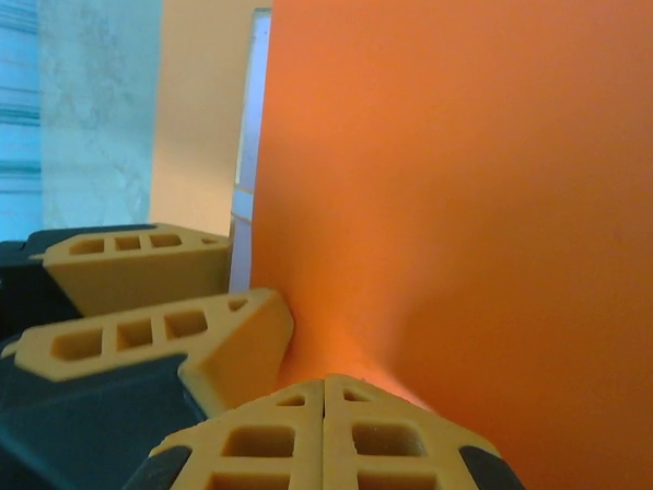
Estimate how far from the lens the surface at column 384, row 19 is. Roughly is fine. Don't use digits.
three inches
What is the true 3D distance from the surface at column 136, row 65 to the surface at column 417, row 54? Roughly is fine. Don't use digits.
thirteen inches
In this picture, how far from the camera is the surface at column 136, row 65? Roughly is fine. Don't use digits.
thirteen inches
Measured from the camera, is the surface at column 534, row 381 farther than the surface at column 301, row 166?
nope
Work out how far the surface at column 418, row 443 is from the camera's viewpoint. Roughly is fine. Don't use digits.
three inches
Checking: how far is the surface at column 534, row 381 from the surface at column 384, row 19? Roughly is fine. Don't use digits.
three inches
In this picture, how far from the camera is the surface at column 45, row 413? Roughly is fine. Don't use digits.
three inches
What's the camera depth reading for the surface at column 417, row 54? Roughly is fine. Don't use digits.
three inches
